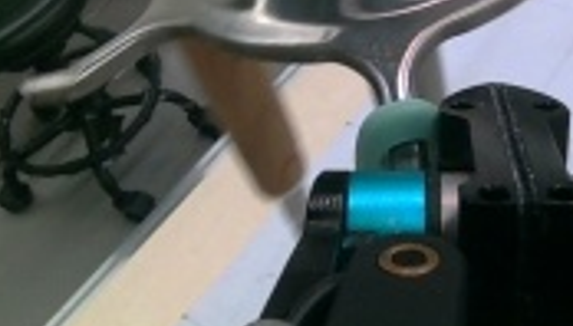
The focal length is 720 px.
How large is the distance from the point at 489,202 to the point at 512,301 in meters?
0.013

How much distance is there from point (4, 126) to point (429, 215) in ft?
4.936

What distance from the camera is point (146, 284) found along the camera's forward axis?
58.6cm

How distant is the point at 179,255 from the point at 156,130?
3.299ft

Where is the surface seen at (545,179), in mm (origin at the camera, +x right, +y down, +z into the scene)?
(32, 2, 84)

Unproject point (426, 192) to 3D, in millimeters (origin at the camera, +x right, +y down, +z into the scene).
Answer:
(17, 4, 87)

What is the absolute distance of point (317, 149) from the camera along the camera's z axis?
1.974 feet

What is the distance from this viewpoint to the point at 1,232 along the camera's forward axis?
1517 millimetres

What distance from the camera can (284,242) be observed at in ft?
1.833

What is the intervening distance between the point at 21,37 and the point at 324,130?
717 millimetres

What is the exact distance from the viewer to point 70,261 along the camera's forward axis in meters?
1.423

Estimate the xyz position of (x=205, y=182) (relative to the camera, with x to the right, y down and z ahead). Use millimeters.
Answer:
(-65, 16, 637)

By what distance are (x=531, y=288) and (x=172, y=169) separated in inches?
56.37

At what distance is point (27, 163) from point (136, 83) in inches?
10.48

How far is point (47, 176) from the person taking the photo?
142.7cm

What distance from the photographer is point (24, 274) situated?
144.0cm

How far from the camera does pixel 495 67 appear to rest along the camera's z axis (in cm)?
59.6

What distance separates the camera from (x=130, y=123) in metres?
1.536
